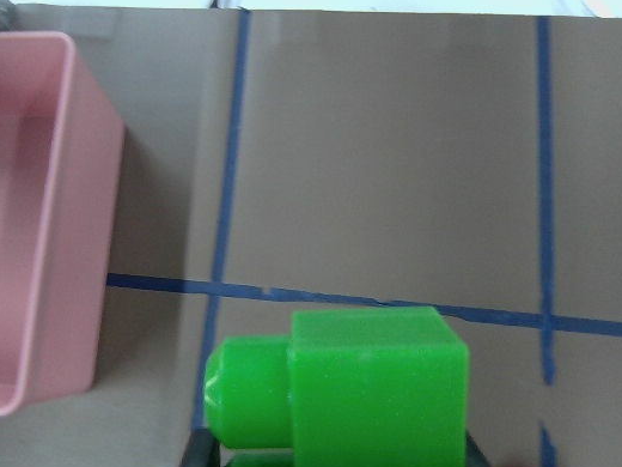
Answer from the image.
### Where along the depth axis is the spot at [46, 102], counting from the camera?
17.4in

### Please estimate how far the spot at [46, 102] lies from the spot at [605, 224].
17.1in

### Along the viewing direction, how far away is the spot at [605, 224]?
15.7in

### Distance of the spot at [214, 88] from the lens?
18.0in

